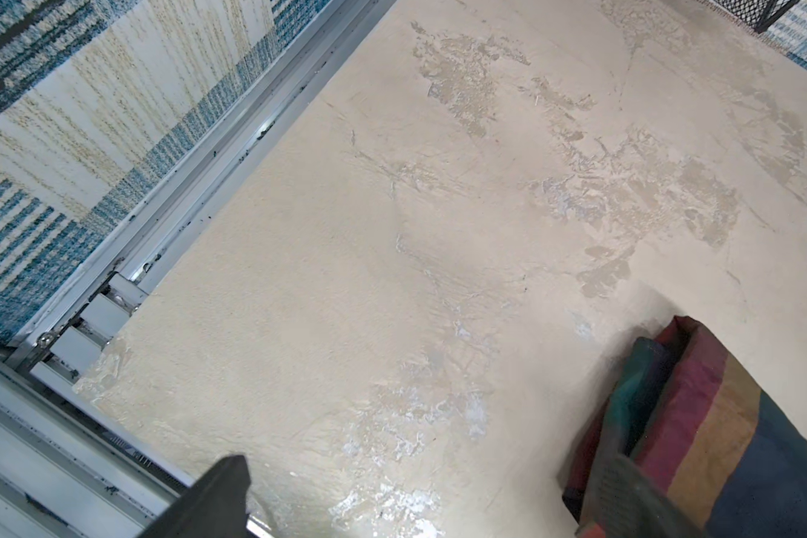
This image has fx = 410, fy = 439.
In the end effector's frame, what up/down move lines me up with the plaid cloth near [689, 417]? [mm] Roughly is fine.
150 mm down
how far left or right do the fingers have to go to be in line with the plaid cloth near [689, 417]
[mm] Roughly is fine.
199 mm right
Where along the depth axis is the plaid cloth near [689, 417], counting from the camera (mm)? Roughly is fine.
About 299 mm
